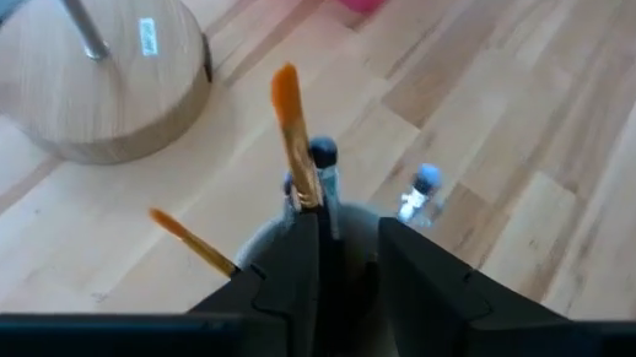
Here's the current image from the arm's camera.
Depth to pixel [524, 119], please. (Unit: m) about 0.32 metres
Which is farther away in this picture, pixel [452, 146] or pixel [177, 310]? pixel [452, 146]
What's the spatial distance between pixel [524, 119] and pixel [452, 146] (m)? about 0.07 metres
how far away is pixel [291, 49] from the camera in this shot
(Unit: m) about 0.32 metres
Tell me which of pixel [303, 76] and pixel [296, 352] sits nearer to the lens. pixel [296, 352]
How far do you reckon pixel [296, 352] is from pixel [177, 310] (m)? about 0.20 metres
